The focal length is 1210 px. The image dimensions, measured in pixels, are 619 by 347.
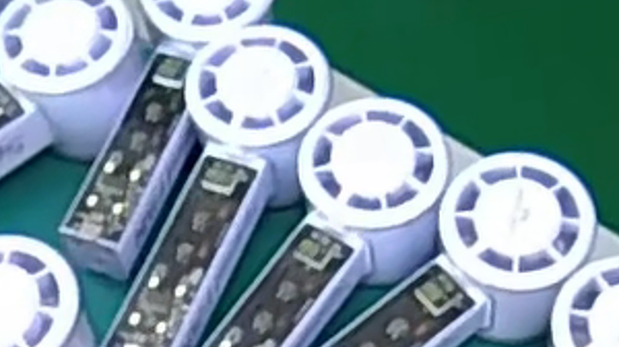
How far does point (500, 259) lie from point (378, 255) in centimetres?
5.4

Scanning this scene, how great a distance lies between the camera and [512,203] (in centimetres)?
45.0

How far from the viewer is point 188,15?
0.516m

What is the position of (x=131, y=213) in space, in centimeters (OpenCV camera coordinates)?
(-7.1, 1.6, 48.6)

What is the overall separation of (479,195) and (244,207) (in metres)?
0.095

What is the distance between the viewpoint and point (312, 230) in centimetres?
47.0

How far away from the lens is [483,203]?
45.4 centimetres

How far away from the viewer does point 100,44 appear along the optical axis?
1.645 feet

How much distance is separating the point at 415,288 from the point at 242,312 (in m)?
0.066

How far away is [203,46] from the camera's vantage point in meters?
0.508

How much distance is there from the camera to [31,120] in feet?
1.687

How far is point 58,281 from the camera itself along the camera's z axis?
434 mm

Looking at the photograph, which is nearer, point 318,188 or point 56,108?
point 318,188

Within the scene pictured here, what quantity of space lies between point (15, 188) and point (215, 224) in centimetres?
10.3

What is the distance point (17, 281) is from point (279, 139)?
0.116 meters

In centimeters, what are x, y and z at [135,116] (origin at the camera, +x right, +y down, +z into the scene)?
(-7.2, -2.3, 51.0)

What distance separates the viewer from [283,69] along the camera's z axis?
19.23 inches

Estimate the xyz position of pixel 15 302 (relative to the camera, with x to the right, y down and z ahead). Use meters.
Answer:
(-0.103, 0.045, 0.430)

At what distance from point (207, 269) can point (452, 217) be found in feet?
0.316

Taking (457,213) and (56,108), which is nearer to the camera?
(457,213)
